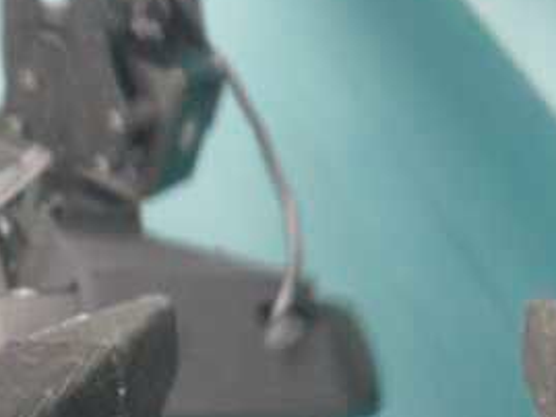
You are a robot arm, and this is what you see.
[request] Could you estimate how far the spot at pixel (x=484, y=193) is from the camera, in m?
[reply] about 0.635 m
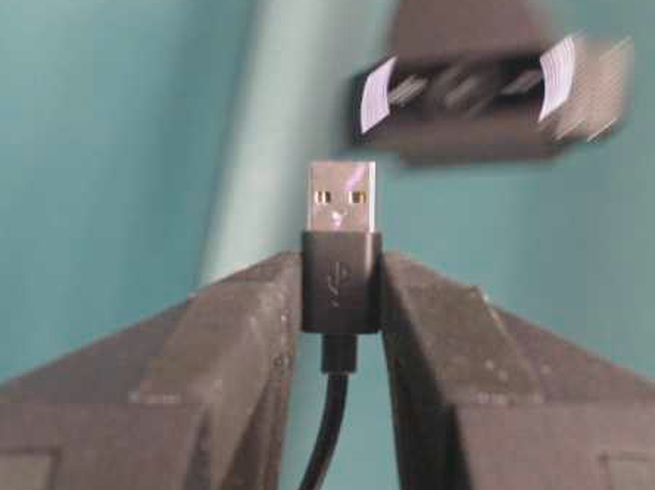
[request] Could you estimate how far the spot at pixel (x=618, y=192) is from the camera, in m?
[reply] about 0.729 m
